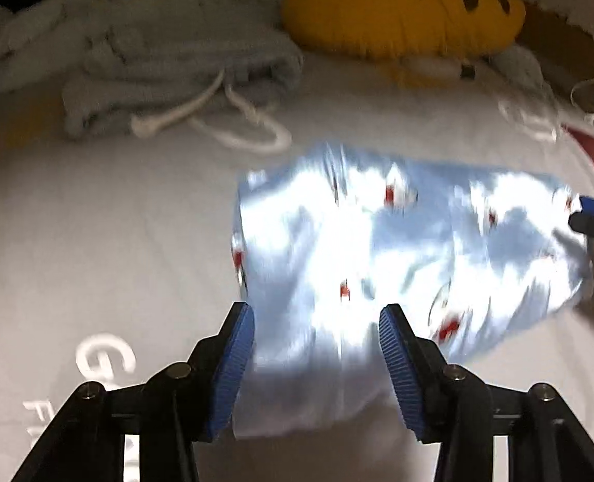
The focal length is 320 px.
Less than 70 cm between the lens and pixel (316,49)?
yep
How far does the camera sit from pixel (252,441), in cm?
about 13.6 cm
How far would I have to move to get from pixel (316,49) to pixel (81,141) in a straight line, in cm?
about 39.9 cm
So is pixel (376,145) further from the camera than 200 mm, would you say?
yep
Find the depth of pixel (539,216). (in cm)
about 20.6 cm
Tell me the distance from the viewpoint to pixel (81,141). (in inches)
about 10.8 in
